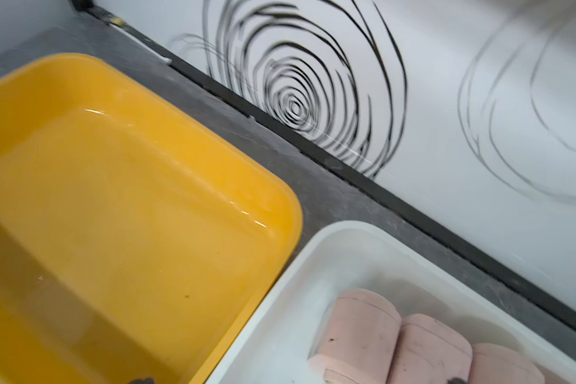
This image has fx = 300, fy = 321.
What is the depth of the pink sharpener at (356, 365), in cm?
20.8
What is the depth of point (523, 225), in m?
0.34
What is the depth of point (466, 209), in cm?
37.1
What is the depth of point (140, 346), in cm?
27.8
